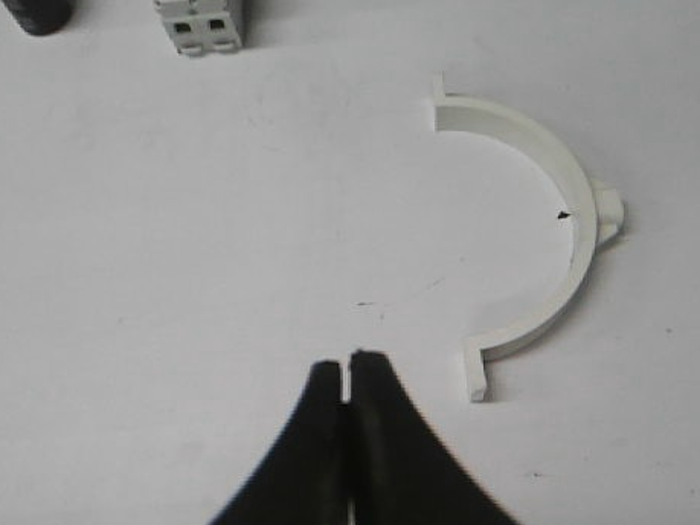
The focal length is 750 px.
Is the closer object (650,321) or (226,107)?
(650,321)

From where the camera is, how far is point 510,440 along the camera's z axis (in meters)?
0.30

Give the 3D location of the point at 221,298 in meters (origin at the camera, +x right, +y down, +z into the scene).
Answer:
(-0.057, 0.016, 0.337)

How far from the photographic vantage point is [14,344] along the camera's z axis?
1.104 feet

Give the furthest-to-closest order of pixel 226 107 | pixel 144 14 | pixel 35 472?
pixel 144 14, pixel 226 107, pixel 35 472

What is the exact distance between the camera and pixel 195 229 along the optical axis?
352 millimetres

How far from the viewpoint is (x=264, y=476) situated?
0.08 m

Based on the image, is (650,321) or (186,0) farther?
(186,0)

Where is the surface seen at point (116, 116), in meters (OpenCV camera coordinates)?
(-0.120, -0.075, 0.383)

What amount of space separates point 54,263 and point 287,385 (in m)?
0.13

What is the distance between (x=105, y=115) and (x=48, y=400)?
14.6 cm

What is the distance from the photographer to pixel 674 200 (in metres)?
0.34

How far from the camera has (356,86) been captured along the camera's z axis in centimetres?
37.7

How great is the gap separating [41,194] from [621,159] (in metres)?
0.28

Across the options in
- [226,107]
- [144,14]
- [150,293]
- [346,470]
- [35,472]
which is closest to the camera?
[346,470]

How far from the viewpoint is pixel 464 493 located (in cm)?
7.8

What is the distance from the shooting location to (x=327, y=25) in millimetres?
395

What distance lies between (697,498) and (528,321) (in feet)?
0.28

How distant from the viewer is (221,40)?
0.39m

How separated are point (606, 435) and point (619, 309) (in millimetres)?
53

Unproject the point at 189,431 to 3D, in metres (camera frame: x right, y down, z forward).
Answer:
(-0.066, 0.069, 0.314)

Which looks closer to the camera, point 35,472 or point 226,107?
point 35,472

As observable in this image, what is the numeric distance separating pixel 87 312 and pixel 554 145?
221 mm
